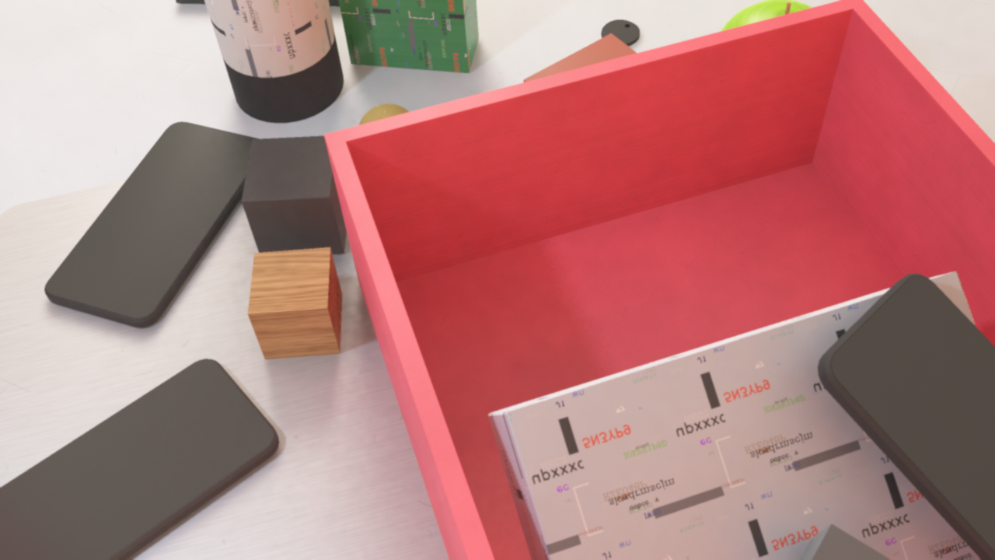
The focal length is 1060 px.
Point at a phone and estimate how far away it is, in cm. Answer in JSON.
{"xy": [155, 226], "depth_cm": 64.8}
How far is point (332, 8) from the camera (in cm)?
79.1
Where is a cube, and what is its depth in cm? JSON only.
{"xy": [293, 196], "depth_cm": 60.0}
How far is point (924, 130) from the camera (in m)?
0.541
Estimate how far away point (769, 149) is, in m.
0.641
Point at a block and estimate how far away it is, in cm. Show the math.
Location: (295, 303)
Edge pixels: (291, 251), (299, 356)
Span in pixels = √((299 − 291)² + (356 − 251)²) = 105 px
Actual span ≈ 5.9 cm
Distance from the camera = focal length × actual span ÷ span in pixels = 1060 × 5.9 ÷ 105 = 59.6 cm
